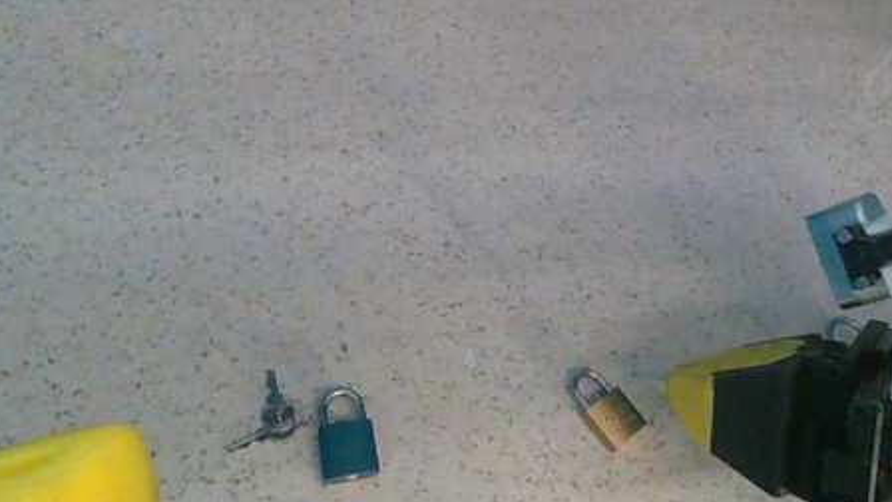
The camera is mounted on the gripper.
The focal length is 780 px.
Query: Tool tip moves 4 in along its heading. Still short of the small teal padlock afterwards?
a) No
b) Yes
Result: b
Query: right of the claw: the small teal padlock?
a) No
b) Yes
Result: a
